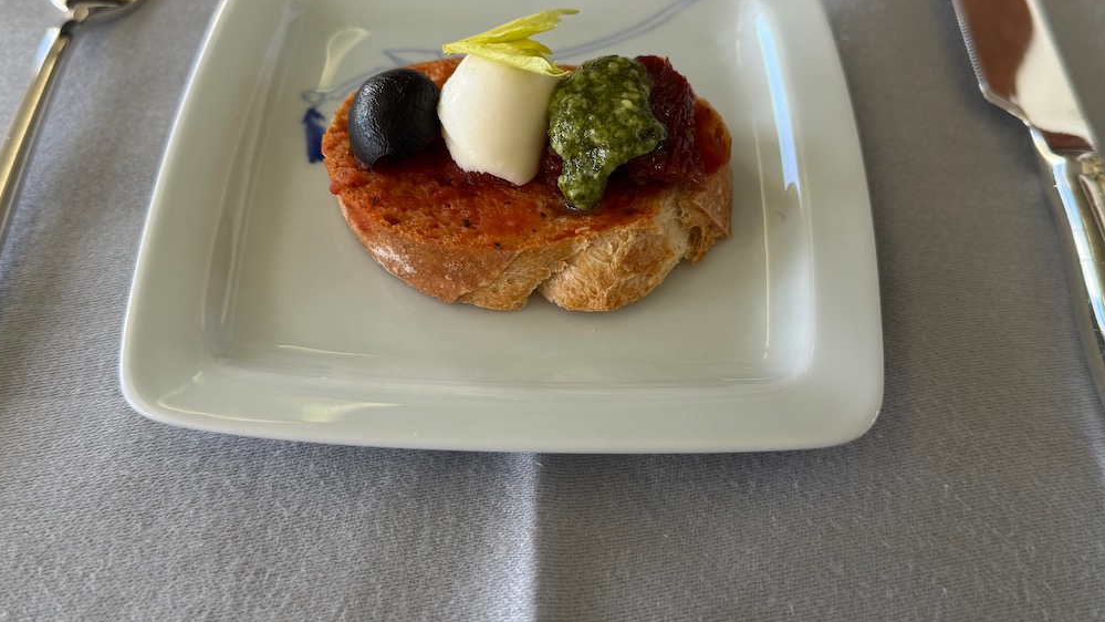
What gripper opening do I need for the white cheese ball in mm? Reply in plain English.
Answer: Around 23 millimetres across.
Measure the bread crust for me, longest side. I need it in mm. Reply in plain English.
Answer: About 69 millimetres.
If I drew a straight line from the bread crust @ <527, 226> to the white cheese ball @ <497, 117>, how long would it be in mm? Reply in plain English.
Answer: I'd say 20 millimetres.
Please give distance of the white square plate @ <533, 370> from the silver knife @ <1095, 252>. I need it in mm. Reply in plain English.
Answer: Close to 107 millimetres.
